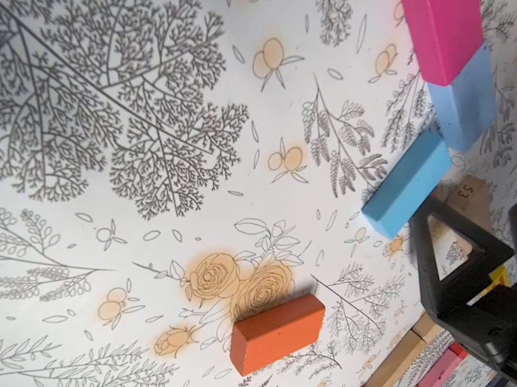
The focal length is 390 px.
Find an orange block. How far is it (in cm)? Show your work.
Location: (281, 330)
Opposite edges: (230, 354), (325, 309)
Size in the image = sqrt((325 - 230)^2 + (354 - 309)^2) = 105 px
True size ≈ 6.4 cm
Distance from the camera = focal length * true size / size in the image = 390 * 6.4 / 105 = 23.8 cm
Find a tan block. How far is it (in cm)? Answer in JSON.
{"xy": [407, 351], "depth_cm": 37.5}
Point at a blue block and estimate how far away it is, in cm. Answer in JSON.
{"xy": [422, 166], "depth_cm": 22.5}
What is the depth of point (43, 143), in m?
0.123
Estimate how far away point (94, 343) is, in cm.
17.5
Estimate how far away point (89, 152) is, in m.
0.132
